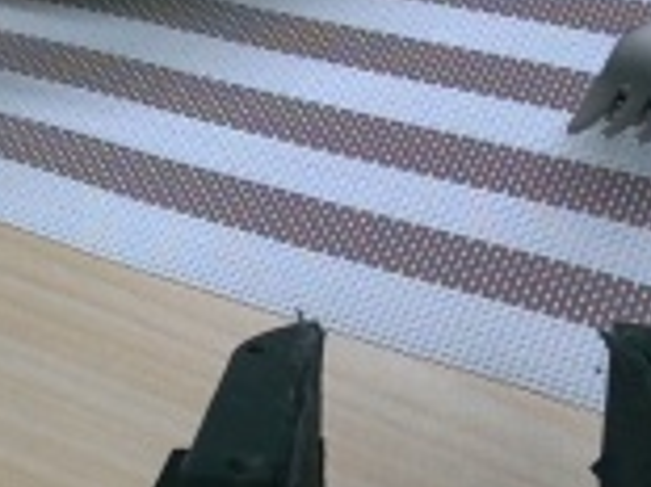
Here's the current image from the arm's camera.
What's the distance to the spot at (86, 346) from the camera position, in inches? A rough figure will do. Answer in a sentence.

The spot at (86, 346) has a depth from the camera of 7 in.

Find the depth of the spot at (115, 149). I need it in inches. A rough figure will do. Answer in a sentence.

From where the picture was taken, the spot at (115, 149) is about 8 in away.

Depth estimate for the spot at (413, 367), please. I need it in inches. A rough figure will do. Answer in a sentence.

Seen from the camera, the spot at (413, 367) lies at a depth of 6 in.

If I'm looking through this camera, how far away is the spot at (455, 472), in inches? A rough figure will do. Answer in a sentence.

By my estimate, the spot at (455, 472) is 6 in from the camera.

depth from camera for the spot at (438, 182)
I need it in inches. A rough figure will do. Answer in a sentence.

From the viewpoint of this photo, the spot at (438, 182) is 7 in away.

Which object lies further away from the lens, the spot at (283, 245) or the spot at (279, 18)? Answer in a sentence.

Of the spot at (283, 245) and the spot at (279, 18), the camera is farther from the spot at (279, 18).

